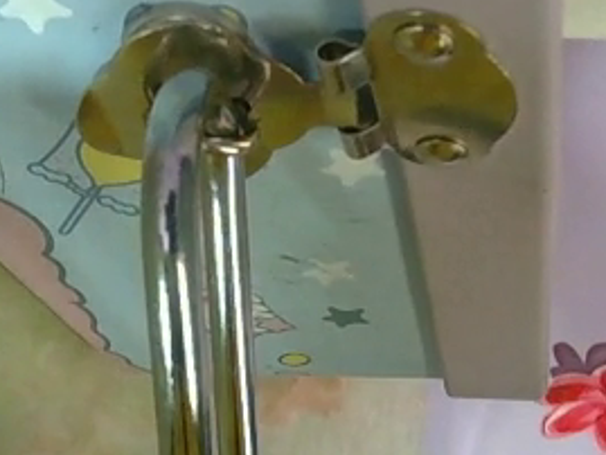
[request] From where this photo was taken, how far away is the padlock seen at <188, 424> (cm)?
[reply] About 6.5 cm
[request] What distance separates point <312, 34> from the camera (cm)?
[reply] About 7.6 cm
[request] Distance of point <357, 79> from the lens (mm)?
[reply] About 76 mm
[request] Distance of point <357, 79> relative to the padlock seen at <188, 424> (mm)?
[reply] About 32 mm
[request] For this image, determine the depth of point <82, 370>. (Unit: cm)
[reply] About 15.7 cm
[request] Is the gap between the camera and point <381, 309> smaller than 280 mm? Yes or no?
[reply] Yes
